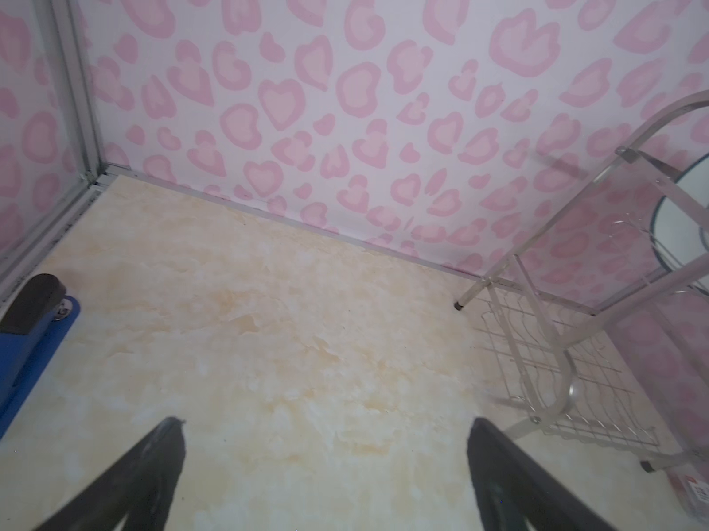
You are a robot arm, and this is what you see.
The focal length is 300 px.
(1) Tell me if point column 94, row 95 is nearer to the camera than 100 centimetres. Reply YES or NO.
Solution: YES
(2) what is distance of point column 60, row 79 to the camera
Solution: Approximately 37.7 centimetres.
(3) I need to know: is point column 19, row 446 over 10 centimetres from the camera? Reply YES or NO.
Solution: YES
